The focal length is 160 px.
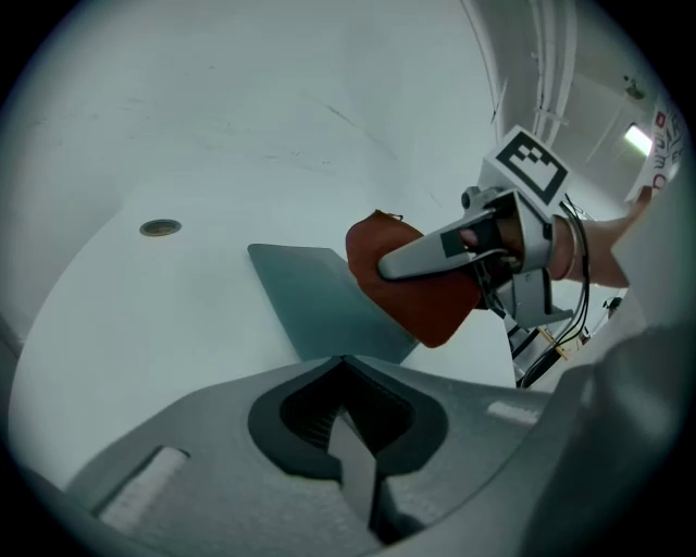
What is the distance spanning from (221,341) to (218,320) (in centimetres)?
2.0

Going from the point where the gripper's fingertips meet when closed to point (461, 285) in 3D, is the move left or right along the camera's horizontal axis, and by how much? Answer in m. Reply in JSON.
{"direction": "right", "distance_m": 0.092}

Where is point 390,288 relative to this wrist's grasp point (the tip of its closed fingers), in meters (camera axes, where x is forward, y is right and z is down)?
(0.037, 0.032, -0.042)

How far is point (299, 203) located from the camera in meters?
0.399

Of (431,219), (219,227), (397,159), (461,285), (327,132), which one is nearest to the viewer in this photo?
(461,285)

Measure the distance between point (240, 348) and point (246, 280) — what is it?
82 mm

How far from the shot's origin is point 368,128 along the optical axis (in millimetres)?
383

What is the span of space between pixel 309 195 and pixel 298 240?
180mm

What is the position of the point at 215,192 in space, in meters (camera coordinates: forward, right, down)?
(0.266, -0.273, -0.177)

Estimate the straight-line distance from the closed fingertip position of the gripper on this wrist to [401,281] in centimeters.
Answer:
7.3

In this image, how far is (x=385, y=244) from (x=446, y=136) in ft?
3.001

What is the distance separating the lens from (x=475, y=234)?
0.351ft

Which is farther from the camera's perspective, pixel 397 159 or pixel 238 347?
pixel 397 159

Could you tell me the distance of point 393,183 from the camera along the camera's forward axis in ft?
1.904

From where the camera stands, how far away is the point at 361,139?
395mm

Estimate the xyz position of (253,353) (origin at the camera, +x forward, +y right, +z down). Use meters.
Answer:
(0.111, -0.073, 0.060)

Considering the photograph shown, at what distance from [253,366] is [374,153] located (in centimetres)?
59.9

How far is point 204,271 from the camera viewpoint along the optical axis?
149 millimetres

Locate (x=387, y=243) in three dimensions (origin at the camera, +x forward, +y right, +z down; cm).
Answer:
(15.6, 4.0, -3.3)

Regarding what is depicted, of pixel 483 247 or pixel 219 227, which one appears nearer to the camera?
pixel 483 247

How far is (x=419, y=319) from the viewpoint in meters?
0.140

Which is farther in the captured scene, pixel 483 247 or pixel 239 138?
pixel 239 138

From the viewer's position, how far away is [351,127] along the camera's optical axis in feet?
1.169

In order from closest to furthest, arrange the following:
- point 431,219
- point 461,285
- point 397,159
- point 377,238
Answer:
1. point 461,285
2. point 377,238
3. point 397,159
4. point 431,219

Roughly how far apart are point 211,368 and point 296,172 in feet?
1.375

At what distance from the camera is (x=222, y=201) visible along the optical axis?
0.275 meters
